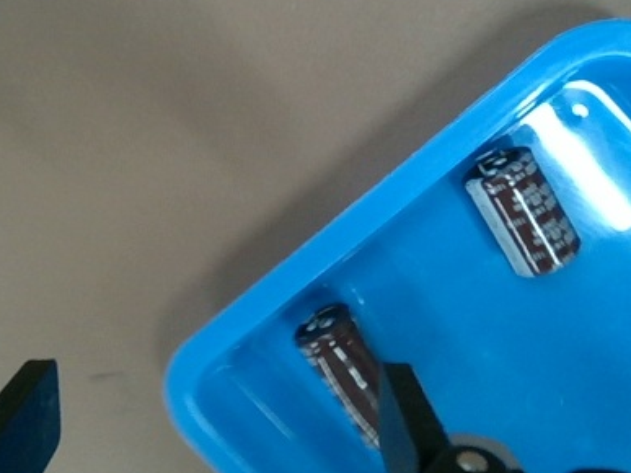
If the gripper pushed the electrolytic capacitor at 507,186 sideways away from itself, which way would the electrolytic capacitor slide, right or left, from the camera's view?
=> right
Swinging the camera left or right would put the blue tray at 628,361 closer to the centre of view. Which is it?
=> right
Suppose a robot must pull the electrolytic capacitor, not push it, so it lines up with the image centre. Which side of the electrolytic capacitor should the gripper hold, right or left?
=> left
